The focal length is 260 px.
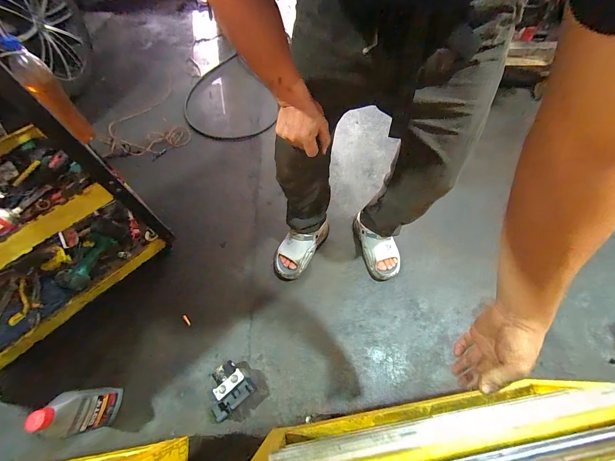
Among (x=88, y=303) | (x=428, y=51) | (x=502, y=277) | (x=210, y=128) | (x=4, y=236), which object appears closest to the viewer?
(x=502, y=277)

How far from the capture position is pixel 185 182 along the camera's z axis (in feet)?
4.082

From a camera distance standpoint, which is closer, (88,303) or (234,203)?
(88,303)

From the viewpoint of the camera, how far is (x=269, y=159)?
1268 millimetres

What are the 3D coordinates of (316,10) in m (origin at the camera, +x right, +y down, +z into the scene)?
(0.018, -0.415, 0.491)

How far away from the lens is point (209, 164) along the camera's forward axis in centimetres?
129.2

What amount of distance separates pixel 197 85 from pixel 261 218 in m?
1.090

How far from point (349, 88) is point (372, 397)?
84.9 centimetres

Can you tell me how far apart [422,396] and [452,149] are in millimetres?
717

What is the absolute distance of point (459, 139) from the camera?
20.62 inches

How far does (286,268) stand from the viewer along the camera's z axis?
96.3 centimetres

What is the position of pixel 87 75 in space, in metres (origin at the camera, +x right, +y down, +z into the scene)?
(-1.331, -0.938, 1.575)

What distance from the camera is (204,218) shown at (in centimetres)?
118.9

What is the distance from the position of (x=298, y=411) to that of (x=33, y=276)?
0.972 metres

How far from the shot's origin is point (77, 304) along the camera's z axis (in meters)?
0.893

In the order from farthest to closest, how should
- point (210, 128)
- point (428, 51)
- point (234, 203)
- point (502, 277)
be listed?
point (210, 128) > point (234, 203) > point (428, 51) > point (502, 277)

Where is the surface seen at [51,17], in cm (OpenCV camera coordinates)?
(-138.5, -115.2, 141.1)

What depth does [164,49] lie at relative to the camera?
1780 millimetres

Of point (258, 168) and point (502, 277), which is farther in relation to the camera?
point (258, 168)

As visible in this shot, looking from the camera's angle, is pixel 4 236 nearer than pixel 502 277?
No

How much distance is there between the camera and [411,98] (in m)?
0.504

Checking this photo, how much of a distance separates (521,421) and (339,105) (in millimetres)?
628

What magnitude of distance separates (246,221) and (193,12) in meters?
2.025
